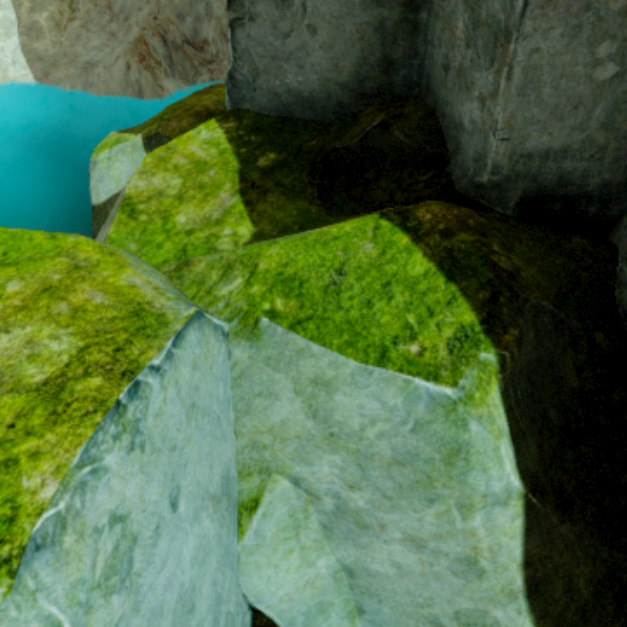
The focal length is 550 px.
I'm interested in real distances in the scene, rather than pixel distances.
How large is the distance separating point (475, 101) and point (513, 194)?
0.95 m

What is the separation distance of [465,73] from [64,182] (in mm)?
23419

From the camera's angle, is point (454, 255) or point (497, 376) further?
point (454, 255)

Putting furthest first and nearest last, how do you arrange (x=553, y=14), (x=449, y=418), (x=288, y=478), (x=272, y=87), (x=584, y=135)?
(x=272, y=87)
(x=584, y=135)
(x=553, y=14)
(x=288, y=478)
(x=449, y=418)

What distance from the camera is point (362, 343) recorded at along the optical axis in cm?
317

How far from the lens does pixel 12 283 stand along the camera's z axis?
2.82 m

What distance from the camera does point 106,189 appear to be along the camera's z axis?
1103 centimetres

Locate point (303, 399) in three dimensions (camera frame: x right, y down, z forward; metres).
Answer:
(-0.04, 0.48, 3.30)

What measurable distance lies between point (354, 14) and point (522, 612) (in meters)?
5.42

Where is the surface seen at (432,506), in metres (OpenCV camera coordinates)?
(0.70, 1.09, 3.28)

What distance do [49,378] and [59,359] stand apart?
12 cm

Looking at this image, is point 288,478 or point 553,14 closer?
point 288,478

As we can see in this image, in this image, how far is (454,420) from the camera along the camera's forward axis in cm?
306

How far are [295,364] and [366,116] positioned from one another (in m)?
3.96

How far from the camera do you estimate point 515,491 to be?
319 centimetres

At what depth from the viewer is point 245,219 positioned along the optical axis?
19.8 ft

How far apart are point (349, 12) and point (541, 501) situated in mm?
4928

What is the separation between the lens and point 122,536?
2265 millimetres

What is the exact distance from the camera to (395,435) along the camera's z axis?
3.18m

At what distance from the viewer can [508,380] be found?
10.6 ft

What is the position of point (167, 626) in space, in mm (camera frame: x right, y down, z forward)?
(-619, 1337, 2617)

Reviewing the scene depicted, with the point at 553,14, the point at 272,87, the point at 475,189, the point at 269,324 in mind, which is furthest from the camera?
the point at 272,87

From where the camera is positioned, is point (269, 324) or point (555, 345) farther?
point (555, 345)
